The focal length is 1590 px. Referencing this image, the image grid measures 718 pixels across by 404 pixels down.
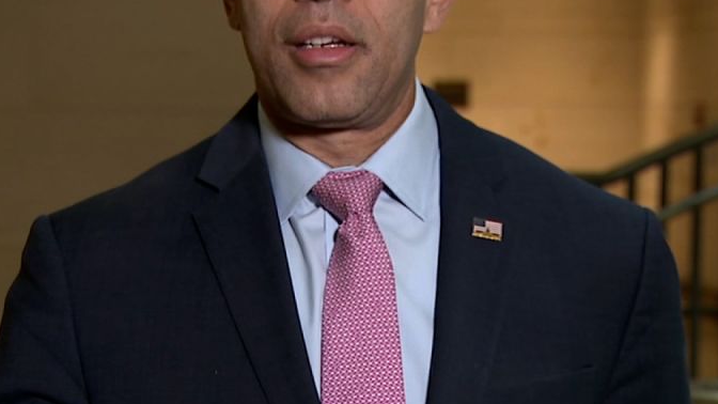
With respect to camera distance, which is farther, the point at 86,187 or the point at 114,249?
the point at 86,187

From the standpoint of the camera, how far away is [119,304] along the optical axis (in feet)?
4.72

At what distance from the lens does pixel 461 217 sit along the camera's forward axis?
4.90 ft

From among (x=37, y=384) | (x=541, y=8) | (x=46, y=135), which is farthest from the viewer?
(x=541, y=8)

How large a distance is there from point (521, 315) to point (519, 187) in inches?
5.7

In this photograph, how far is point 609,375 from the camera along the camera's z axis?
58.3 inches

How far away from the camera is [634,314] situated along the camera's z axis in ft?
4.92

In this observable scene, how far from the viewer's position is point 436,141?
159 cm

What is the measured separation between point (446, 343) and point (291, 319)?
0.14 metres

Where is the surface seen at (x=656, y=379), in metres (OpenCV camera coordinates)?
(0.28, 0.17, 1.49)

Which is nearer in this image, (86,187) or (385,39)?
(385,39)

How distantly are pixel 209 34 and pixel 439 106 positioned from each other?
140 inches

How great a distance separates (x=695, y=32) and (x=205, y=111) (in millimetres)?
5632

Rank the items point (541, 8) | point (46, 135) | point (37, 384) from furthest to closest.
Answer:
1. point (541, 8)
2. point (46, 135)
3. point (37, 384)

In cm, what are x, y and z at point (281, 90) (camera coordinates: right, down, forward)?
(-7, -10, 147)

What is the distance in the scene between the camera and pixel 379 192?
4.97 feet

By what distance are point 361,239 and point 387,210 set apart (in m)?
0.05

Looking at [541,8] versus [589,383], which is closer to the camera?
[589,383]

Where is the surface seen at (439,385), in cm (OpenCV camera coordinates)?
(7, 16, 141)

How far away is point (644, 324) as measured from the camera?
1500mm

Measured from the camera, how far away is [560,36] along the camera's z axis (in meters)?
10.9

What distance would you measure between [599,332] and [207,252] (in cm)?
37

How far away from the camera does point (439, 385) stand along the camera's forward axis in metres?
1.41
